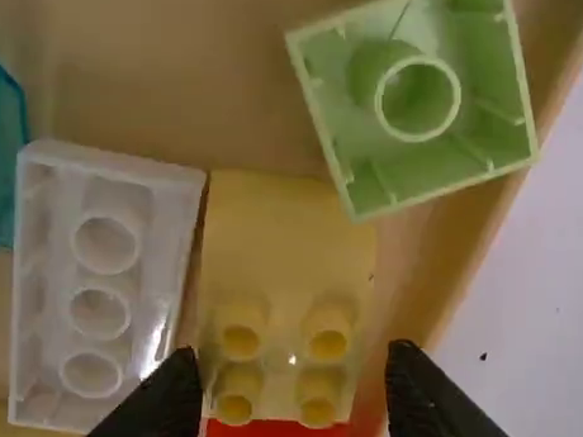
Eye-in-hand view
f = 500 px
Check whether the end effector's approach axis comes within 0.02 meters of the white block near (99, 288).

no

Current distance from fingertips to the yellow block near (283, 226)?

Around 3.0 centimeters, I'd say.

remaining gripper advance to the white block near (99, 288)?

Around 1.0 centimeters to go.

